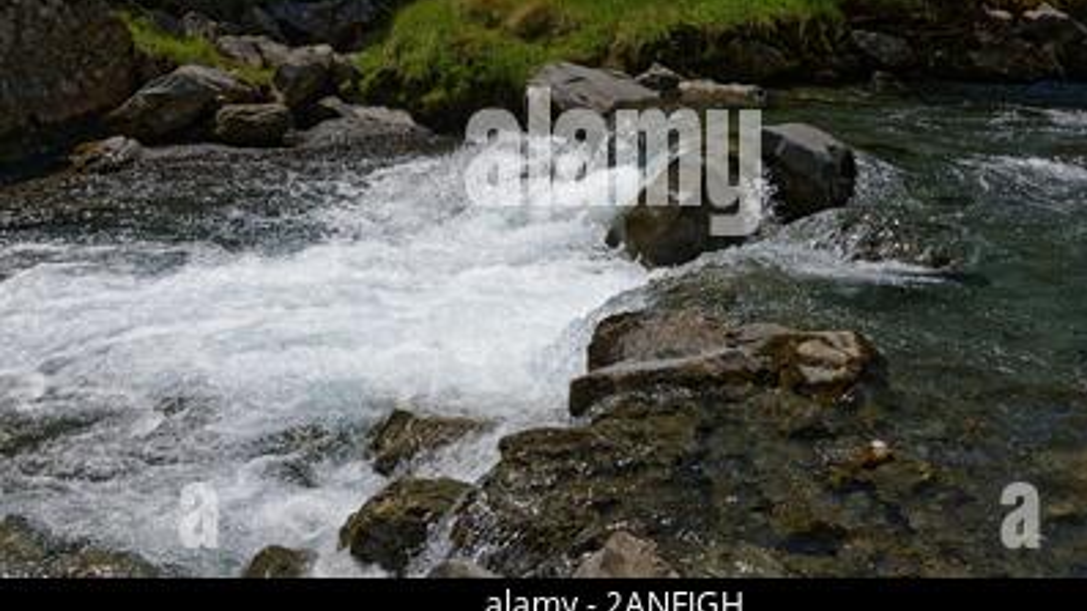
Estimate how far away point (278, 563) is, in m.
5.980
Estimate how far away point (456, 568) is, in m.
5.312
